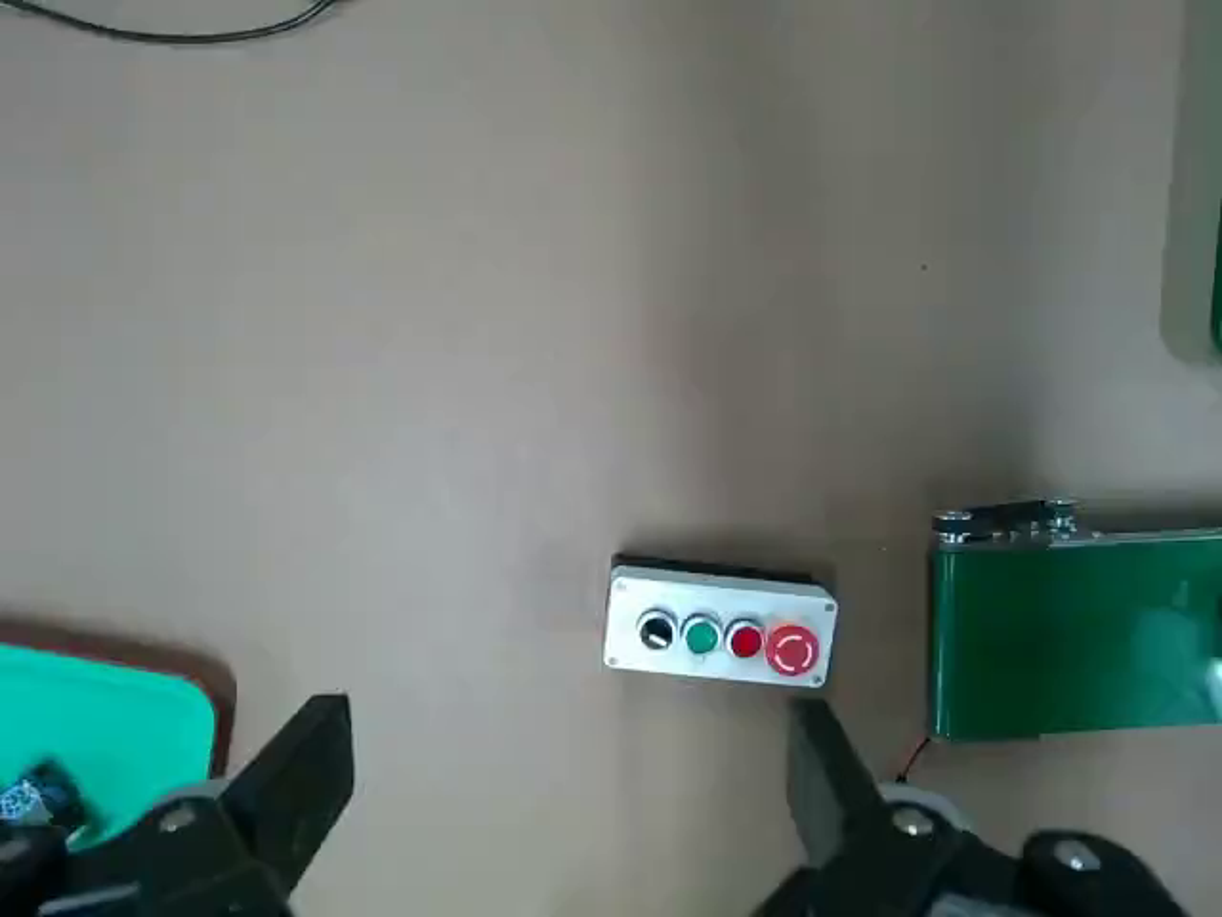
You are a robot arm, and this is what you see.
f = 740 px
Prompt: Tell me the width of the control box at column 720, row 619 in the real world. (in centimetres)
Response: 8.0

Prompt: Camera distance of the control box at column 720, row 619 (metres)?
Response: 0.552

